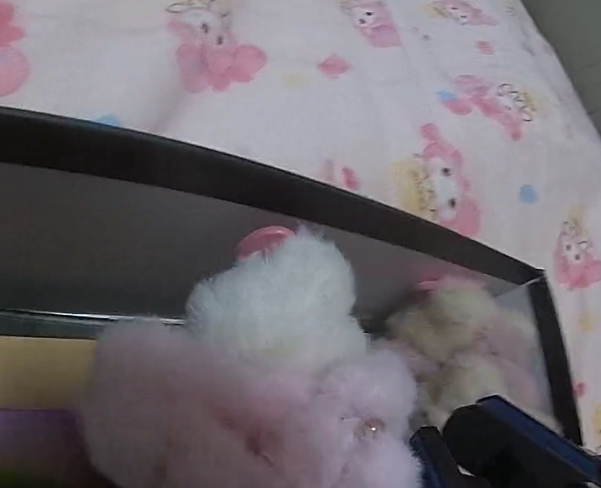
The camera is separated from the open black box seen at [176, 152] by 0.099 m.
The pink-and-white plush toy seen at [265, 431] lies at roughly 0.090 m from the camera.
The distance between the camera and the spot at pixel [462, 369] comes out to 0.158 m.
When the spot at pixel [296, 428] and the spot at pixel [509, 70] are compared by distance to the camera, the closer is the spot at pixel [296, 428].
